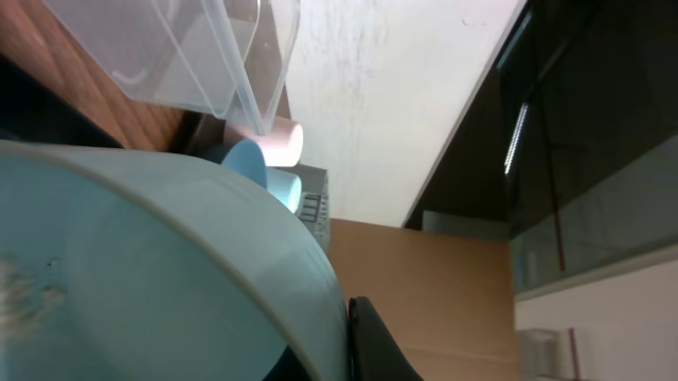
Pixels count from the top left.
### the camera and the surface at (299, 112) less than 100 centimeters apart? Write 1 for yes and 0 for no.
1

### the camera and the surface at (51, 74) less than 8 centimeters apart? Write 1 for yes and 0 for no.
0

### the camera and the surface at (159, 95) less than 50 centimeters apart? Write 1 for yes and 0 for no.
1

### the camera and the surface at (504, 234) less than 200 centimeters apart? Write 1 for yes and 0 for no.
1

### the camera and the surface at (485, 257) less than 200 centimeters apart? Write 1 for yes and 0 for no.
1

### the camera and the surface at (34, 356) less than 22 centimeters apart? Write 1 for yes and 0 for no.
1

